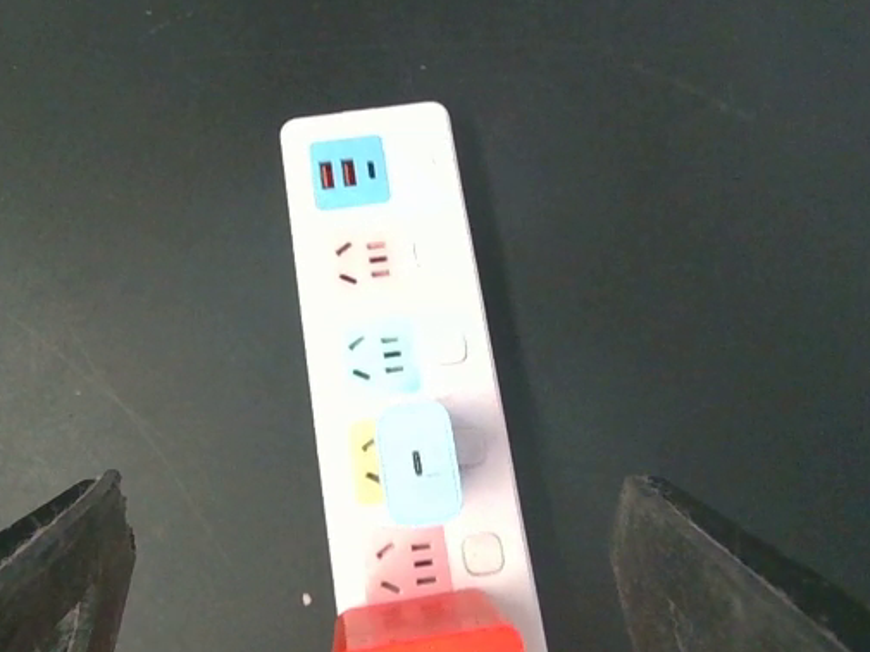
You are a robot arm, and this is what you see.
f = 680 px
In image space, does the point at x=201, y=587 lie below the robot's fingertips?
yes
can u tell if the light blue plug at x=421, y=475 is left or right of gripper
right
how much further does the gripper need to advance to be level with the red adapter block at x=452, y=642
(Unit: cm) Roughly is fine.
6 cm
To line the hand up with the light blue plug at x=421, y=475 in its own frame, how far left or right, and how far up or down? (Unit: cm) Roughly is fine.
right by 2 cm, then down by 9 cm
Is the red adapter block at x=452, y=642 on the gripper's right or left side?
right
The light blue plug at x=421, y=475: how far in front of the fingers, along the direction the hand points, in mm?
108 mm
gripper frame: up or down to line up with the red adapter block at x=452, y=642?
down
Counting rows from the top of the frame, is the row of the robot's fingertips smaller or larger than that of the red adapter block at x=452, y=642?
smaller
